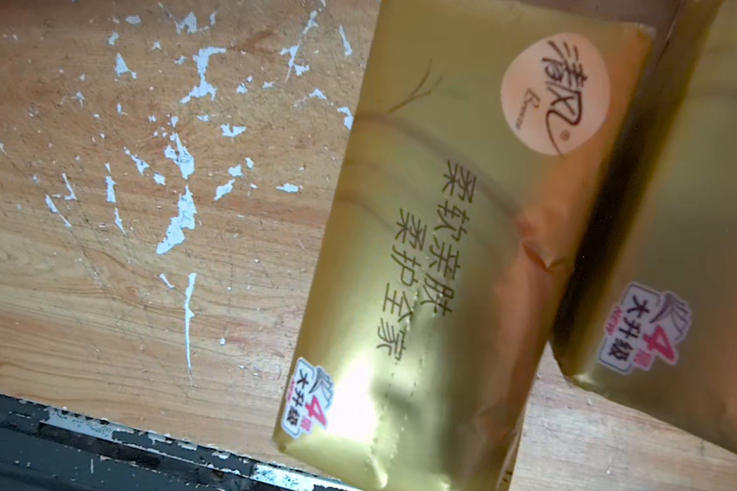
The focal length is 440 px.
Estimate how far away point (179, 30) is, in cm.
23.3
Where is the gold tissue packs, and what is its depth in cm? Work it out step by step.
Position in the image: (452, 257)
Edge pixels: (331, 208), (564, 284)
Span in pixels = √((564 − 331)² + (284 − 208)²) = 245 px
Real span ≈ 7.8 cm
Depth = focal length × real span / span in pixels = 440 × 7.8 / 245 = 14.0 cm
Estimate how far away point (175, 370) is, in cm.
24.6
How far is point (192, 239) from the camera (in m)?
0.24
